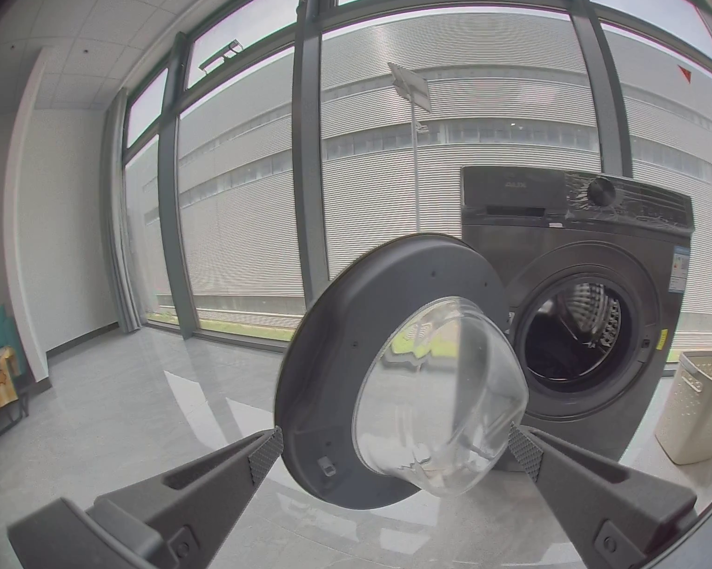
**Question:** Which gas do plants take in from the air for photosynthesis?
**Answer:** Carbon dioxide

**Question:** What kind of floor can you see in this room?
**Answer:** It's a shiny, light grey tiled floor.

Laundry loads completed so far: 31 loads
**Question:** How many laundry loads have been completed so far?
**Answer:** 31 loads

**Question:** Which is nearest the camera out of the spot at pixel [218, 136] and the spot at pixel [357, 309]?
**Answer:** spot at pixel [357, 309]

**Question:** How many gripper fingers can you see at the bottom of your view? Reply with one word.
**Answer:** Two

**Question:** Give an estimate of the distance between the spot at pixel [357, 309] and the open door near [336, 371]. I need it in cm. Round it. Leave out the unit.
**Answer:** 6

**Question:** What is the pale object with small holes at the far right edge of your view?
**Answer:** It's a beige plastic basket, like a laundry basket.

